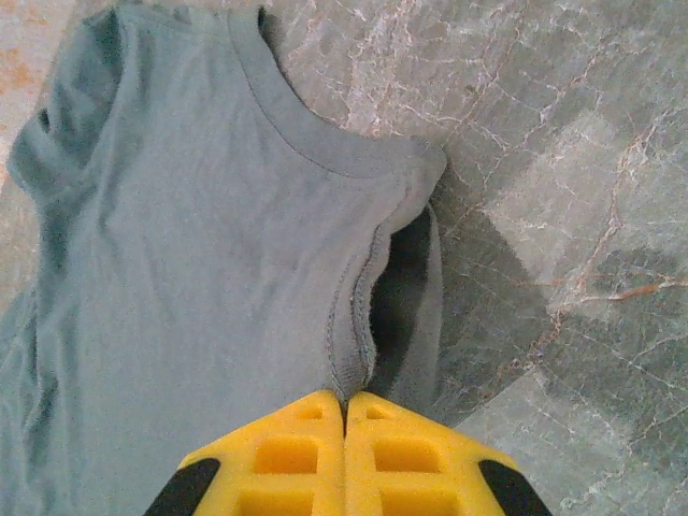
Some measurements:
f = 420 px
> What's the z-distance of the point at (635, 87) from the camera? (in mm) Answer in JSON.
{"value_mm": 170}
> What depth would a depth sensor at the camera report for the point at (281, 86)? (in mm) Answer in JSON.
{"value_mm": 280}
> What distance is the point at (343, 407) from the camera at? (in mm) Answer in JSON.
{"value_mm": 84}
